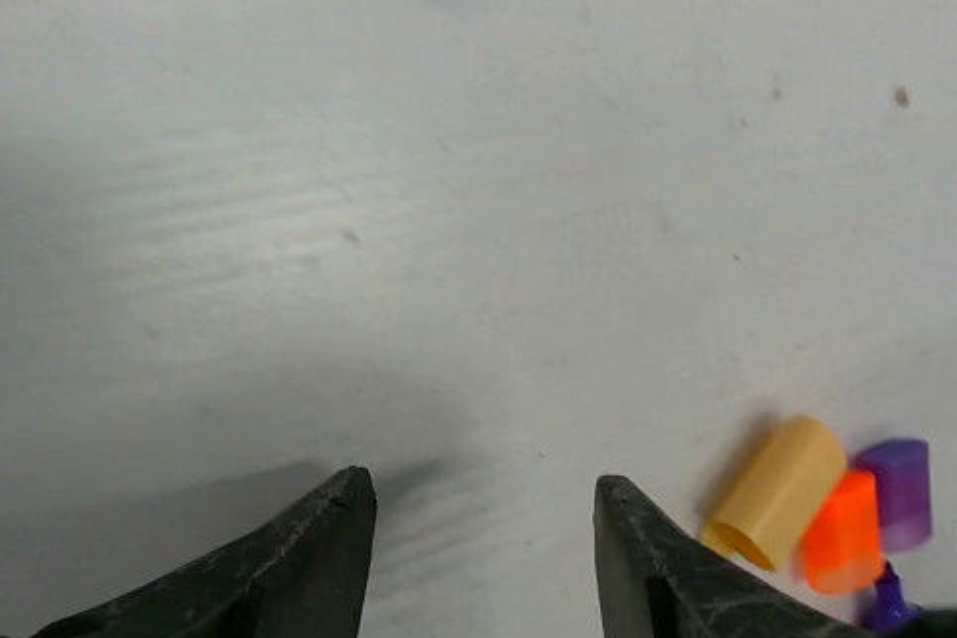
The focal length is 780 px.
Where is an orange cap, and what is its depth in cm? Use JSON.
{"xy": [843, 553], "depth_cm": 22.9}
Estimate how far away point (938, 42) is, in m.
0.24
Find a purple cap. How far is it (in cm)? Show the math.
Location: (900, 460)
Opposite edges: (886, 441), (922, 541)
Apparent size = √((922 − 886)² + (541 − 441)²) = 106 px
Physical size ≈ 3.4 cm
Depth = focal length × physical size / apparent size = 780 × 3.4 / 106 = 25.0 cm
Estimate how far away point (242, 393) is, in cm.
14.6
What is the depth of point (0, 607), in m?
0.13
